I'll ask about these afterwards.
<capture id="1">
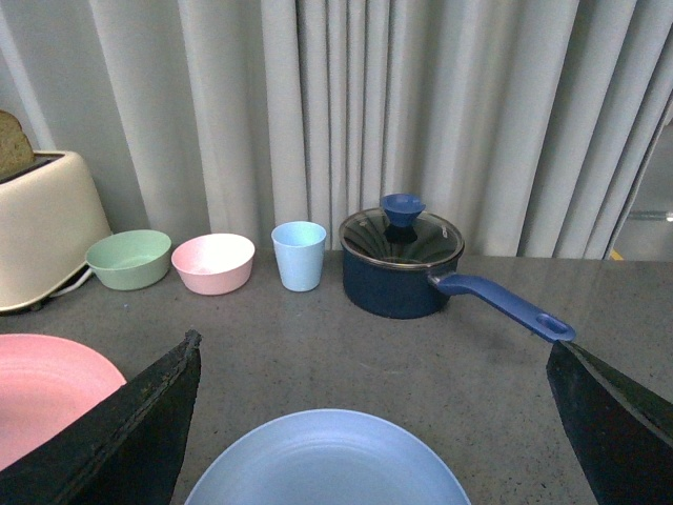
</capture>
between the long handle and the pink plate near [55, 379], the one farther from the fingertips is the pink plate.
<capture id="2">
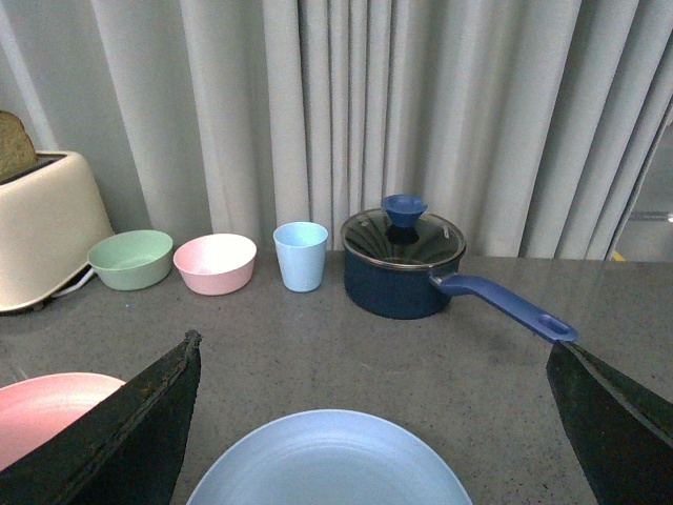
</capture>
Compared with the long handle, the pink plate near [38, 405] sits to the left in the photo.
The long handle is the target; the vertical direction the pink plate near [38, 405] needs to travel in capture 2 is up.
